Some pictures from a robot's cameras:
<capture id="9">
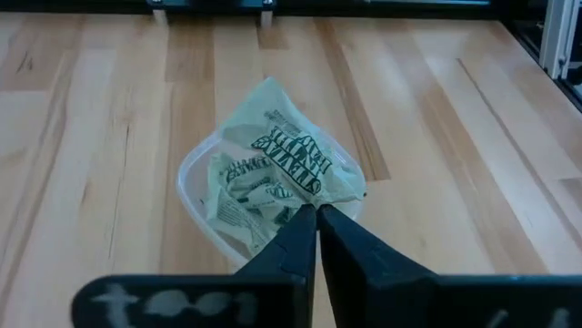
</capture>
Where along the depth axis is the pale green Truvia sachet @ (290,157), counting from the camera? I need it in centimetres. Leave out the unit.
10.8
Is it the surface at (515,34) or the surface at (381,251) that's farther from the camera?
surface at (515,34)
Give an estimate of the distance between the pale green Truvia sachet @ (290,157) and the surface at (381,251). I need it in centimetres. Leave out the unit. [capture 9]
5.0
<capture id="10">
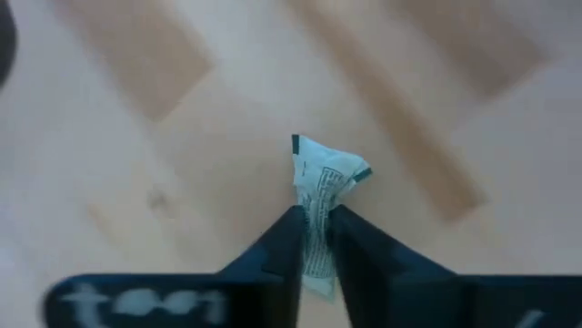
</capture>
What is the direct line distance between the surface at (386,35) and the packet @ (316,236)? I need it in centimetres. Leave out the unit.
7.3
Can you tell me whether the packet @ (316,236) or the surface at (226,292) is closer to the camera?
surface at (226,292)
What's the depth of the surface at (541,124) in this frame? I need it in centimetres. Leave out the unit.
9.3
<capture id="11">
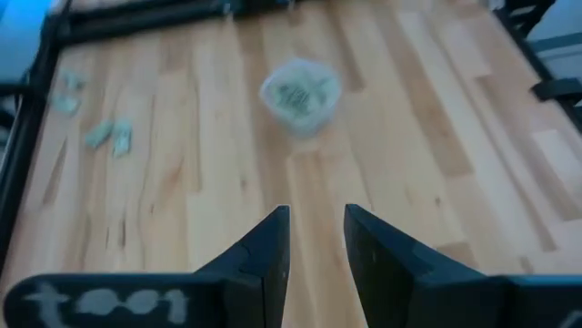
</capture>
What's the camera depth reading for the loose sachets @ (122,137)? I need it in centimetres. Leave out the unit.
41.6
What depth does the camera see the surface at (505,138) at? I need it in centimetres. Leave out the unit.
37.0
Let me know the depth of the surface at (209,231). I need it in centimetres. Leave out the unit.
35.0
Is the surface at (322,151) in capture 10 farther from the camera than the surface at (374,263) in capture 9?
yes
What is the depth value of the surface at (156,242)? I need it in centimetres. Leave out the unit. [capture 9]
18.3
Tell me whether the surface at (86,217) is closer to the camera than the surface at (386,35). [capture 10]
no
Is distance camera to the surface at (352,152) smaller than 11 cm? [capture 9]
no
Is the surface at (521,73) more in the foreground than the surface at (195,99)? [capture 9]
no
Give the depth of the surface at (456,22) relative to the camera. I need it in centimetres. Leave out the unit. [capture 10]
9.5
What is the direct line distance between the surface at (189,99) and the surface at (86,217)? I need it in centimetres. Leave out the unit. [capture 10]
7.1
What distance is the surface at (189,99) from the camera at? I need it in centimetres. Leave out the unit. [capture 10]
11.5
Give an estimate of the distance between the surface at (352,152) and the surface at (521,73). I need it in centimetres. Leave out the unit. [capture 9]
24.1
